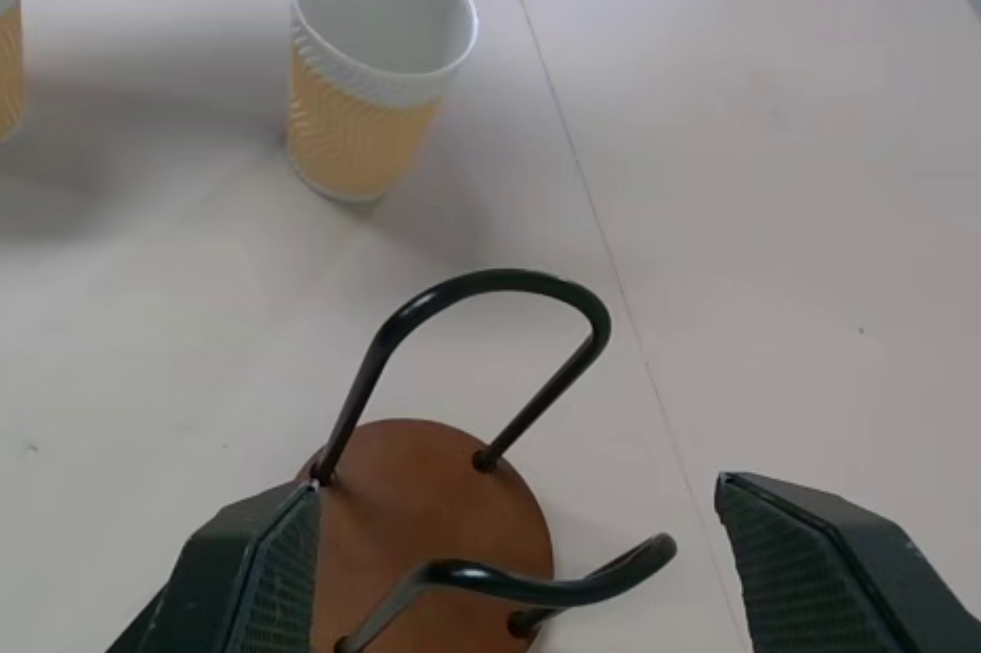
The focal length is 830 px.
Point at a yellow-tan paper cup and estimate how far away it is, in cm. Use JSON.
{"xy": [383, 17], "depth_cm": 34.4}
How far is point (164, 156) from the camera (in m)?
0.35
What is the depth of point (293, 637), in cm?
8.6
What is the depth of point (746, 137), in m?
0.47
